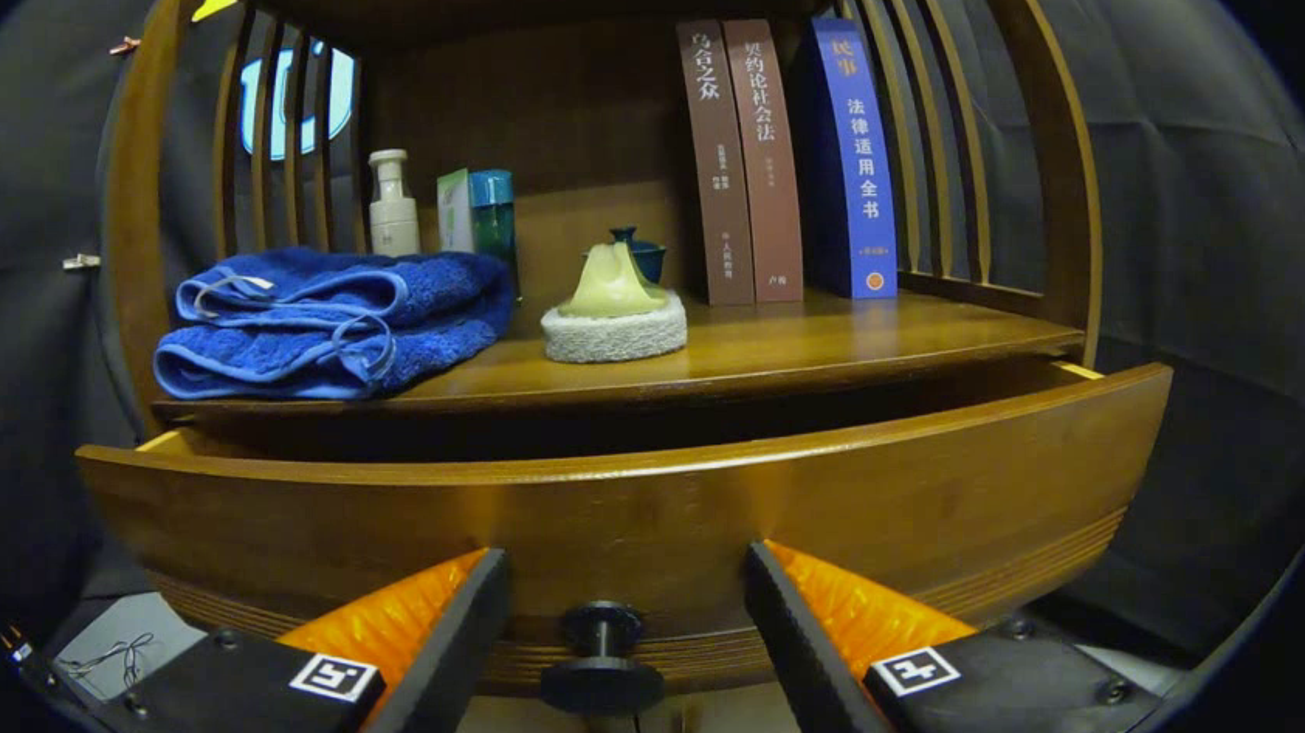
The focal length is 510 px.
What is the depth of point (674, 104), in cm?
47.5
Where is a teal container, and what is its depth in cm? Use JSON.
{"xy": [495, 237], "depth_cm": 40.3}
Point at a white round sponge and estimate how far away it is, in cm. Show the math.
Position in the image: (639, 335)
Edge pixels: (545, 340), (686, 320)
Size in the image = sqrt((686 - 545)^2 + (340 - 320)^2) = 142 px
Physical size: about 6.7 cm
Distance = focal length * physical size / size in the image = 510 * 6.7 / 142 = 24.1 cm
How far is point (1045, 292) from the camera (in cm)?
21.7
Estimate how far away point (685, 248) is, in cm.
51.6
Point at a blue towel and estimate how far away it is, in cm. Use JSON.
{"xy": [323, 323], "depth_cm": 19.5}
